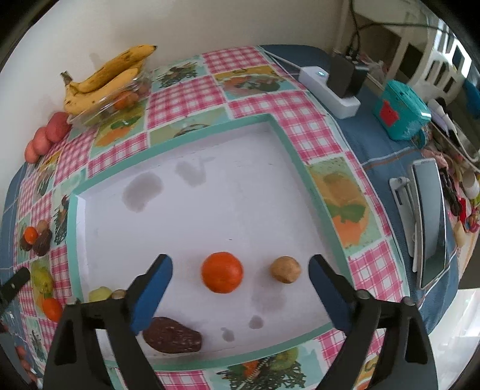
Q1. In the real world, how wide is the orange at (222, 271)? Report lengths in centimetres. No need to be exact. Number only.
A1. 3

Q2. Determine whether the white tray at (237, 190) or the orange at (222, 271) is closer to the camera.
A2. orange

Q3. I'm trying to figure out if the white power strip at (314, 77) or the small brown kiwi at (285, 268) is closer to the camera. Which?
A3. small brown kiwi

